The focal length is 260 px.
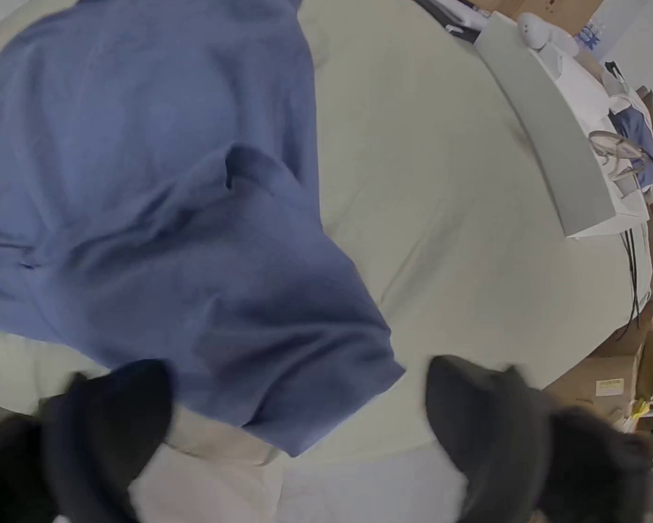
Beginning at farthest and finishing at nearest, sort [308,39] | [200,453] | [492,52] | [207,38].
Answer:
[492,52] → [308,39] → [207,38] → [200,453]

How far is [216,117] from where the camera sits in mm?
142

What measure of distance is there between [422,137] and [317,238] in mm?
117

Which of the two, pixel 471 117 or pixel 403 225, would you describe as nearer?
pixel 403 225

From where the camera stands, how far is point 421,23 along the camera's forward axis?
22.7cm

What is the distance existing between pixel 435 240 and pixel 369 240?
45 millimetres

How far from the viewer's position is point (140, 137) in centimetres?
13.1

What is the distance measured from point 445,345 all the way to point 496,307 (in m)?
0.050

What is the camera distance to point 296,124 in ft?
0.509

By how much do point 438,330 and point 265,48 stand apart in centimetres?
24.2

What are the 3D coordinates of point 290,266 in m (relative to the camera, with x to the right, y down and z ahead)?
(-0.018, 0.002, 0.134)

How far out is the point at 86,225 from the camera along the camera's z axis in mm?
112

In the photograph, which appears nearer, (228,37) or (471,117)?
(228,37)

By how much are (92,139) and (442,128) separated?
10.41 inches

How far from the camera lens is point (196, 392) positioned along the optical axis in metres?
0.113

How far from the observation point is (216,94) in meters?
0.146

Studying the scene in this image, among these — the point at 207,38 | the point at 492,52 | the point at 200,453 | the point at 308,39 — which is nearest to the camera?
the point at 200,453

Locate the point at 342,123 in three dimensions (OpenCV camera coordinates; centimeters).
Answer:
(1.3, -9.4, 16.5)

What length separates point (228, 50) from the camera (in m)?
0.155

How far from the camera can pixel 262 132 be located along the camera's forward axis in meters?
0.145

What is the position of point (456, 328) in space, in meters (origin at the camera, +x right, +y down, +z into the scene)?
(0.081, 0.042, 0.152)

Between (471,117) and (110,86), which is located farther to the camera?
(471,117)

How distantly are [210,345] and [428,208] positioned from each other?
151 mm
